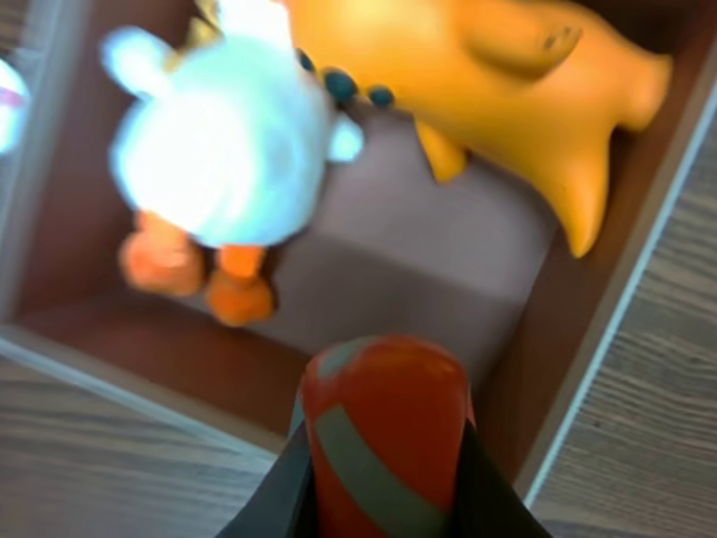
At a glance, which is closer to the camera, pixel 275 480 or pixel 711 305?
pixel 275 480

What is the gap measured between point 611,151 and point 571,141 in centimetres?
3.3

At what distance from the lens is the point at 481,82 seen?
15.7 cm

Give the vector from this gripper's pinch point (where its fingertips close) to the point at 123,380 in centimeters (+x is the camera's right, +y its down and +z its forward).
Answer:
(-8.4, 0.3, 7.3)

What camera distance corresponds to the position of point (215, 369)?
0.652ft

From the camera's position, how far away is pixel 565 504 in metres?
0.239

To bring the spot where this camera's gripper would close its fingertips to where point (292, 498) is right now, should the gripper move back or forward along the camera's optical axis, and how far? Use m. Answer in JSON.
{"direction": "back", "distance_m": 0.031}

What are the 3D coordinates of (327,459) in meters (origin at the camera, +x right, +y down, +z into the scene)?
(-0.005, 0.029, 0.075)

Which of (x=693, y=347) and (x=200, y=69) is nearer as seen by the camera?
(x=200, y=69)

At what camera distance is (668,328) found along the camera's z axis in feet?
0.726

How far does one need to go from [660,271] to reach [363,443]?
0.666 feet

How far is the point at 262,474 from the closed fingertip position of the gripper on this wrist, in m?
0.190

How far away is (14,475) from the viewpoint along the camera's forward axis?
0.921 feet

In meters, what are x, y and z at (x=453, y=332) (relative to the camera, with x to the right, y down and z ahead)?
(0.047, 0.031, 0.236)

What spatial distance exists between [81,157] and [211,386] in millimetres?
102

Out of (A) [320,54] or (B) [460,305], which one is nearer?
(A) [320,54]

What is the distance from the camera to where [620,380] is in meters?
0.227

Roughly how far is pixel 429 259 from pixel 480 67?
9.9 cm

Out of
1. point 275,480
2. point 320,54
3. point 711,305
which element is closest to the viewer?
point 275,480

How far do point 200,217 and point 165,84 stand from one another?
1.84 inches

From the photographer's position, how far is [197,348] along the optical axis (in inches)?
8.34

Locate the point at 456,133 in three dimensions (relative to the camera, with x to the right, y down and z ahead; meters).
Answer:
(0.038, -0.052, 0.185)

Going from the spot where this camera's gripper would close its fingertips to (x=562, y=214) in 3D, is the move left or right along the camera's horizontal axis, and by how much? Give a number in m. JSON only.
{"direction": "right", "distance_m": 0.071}

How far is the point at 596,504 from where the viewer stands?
237mm

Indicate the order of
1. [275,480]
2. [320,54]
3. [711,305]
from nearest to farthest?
[275,480]
[320,54]
[711,305]

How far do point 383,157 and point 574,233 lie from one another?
0.096m

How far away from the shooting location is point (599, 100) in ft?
0.513
